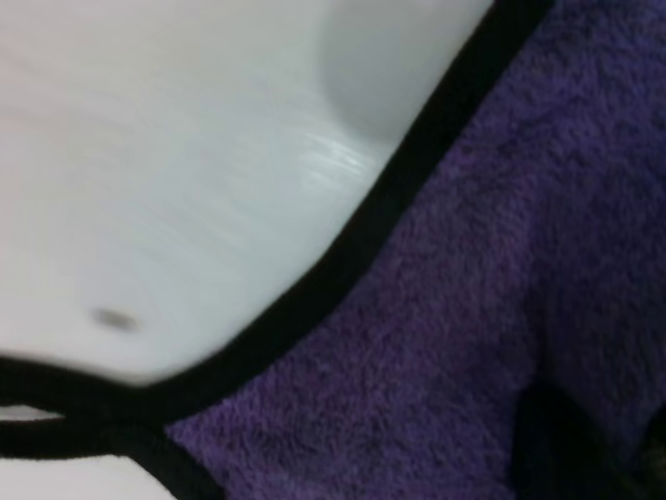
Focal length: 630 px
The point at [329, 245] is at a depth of 12 centimeters.
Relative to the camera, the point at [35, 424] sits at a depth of 13 centimeters.
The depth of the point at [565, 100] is 12 centimeters.
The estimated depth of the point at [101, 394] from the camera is 13 centimeters.
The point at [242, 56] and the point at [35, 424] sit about 8 centimeters from each other.
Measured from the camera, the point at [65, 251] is 12 centimeters away.
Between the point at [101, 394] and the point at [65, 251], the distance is 3 centimeters.
